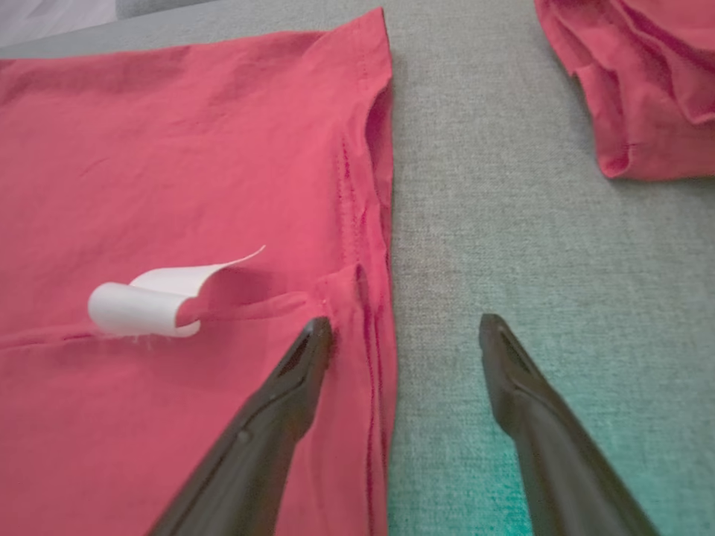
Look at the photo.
(1) Give the depth of the point at (91, 164) relative to the camera.
Solution: Approximately 16.9cm
(2) What depth does the camera see the point at (325, 477) at?
Solution: Approximately 9.5cm
(3) Tell me which of the point at (426, 333) and the point at (141, 127) is more distant from the lens.
Solution: The point at (141, 127)
(4) Work out how far the point at (565, 246) is from the camera's viewpoint.
Solution: Approximately 12.0cm
